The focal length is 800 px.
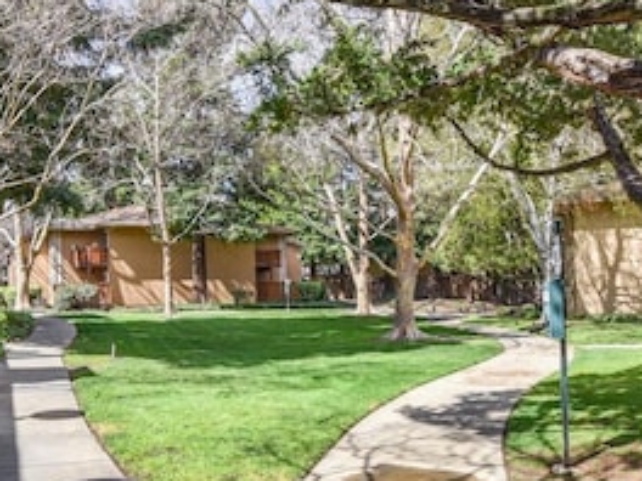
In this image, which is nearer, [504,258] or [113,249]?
[504,258]

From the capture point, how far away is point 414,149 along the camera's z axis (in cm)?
1812

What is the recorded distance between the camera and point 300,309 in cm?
3231

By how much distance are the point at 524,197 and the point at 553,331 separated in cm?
1517

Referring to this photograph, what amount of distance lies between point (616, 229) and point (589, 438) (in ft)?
52.7

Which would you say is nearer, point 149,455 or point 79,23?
point 149,455

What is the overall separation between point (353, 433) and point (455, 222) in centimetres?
1692

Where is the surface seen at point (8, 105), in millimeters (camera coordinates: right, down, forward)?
(-4550, -1960, 11230)

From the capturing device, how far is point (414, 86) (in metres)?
7.12

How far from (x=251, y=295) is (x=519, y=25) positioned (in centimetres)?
3218

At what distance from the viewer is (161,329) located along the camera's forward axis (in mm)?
22735

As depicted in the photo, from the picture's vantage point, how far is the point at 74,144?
17472mm

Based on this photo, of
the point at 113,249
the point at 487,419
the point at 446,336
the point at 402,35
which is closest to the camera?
the point at 487,419

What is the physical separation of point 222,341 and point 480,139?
26.9 ft

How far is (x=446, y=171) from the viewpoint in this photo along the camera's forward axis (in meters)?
22.5

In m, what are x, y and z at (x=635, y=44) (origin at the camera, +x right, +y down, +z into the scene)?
(2.90, -1.82, 7.77)

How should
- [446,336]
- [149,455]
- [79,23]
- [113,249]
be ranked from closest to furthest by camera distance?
[149,455] → [79,23] → [446,336] → [113,249]

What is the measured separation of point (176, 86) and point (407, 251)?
1160 centimetres

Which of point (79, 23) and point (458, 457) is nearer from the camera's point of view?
point (458, 457)

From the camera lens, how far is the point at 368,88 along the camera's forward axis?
718 centimetres

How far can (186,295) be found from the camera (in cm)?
3673

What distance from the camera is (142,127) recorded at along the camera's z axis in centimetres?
2678

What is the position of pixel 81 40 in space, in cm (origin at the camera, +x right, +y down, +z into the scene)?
(-408, -341, 1324)
